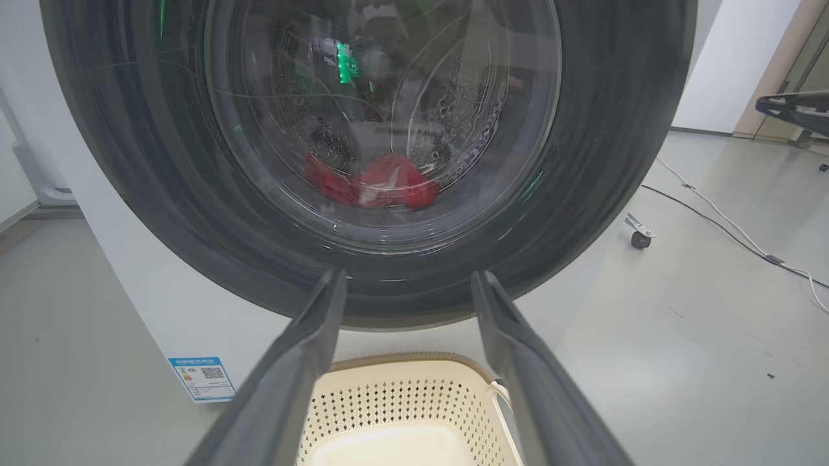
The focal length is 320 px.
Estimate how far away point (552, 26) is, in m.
0.25
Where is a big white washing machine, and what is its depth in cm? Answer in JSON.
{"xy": [407, 143], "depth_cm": 37.3}
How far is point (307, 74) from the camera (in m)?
0.30
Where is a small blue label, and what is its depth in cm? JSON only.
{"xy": [199, 371], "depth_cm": 40.5}
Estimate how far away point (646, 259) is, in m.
0.92
